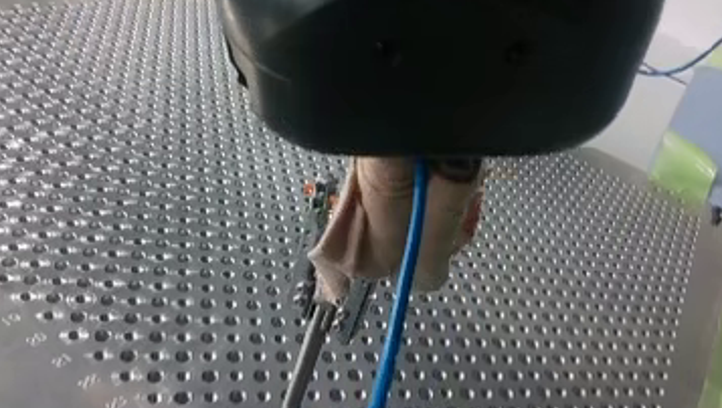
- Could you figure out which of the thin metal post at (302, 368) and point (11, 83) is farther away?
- Point (11, 83) is more distant.
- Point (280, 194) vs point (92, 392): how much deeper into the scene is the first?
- Point (280, 194) sits 19.7 centimeters further back.
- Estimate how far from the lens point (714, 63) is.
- It's about 110.8 centimeters away.
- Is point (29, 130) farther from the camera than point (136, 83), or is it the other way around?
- Point (136, 83), I'd say.
